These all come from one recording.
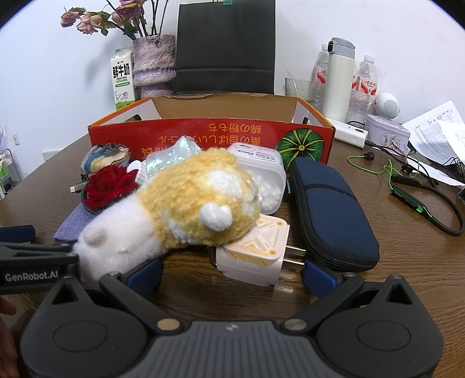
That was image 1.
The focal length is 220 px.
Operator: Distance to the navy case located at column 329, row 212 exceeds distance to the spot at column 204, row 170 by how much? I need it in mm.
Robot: 48
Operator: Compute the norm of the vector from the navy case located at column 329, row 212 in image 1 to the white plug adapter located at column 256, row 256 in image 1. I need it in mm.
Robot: 71
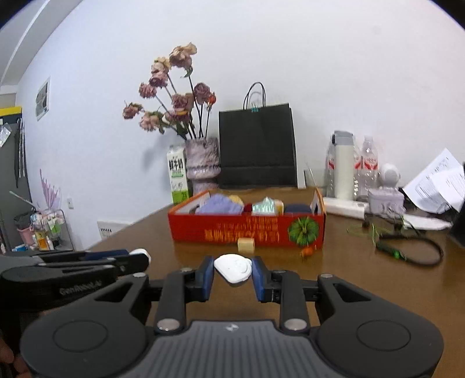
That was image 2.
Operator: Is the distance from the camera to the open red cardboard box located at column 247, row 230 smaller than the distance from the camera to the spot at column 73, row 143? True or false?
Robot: True.
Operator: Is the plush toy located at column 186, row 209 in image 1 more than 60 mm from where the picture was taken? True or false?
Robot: True.
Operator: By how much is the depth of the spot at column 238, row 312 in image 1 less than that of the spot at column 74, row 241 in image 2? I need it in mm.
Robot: 1325
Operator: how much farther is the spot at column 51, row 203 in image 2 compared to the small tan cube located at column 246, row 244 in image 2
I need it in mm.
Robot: 1070
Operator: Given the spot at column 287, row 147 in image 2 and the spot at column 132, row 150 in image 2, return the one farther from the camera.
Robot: spot at column 132, row 150 in image 2
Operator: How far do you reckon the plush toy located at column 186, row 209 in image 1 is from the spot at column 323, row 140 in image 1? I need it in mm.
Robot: 184
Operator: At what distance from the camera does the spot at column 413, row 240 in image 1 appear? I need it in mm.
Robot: 172
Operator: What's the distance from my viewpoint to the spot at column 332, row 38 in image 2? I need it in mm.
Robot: 533
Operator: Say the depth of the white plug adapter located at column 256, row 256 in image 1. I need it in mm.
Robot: 126
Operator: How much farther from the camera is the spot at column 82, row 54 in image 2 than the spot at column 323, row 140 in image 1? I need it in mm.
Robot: 715
